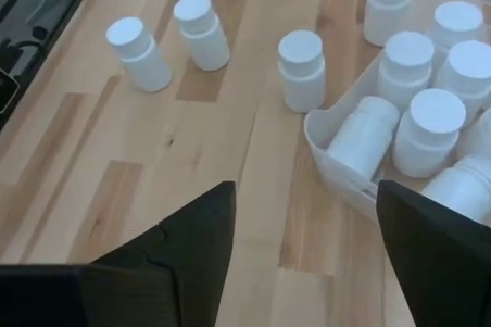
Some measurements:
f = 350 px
A grasp on the white cap at (128, 37) requires a jaw opening of about 33 mm.
